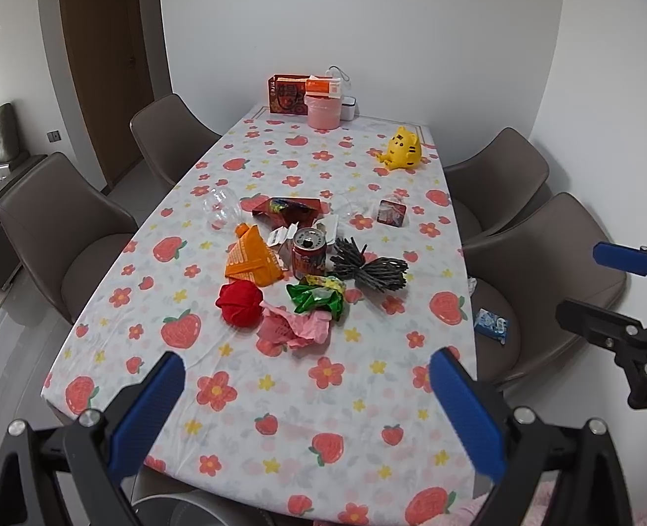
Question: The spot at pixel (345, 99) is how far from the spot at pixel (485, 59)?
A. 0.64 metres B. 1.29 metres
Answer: A.

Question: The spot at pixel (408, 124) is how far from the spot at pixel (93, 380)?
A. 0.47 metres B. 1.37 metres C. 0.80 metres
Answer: B.

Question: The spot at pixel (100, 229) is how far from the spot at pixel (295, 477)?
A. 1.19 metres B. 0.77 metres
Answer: A.

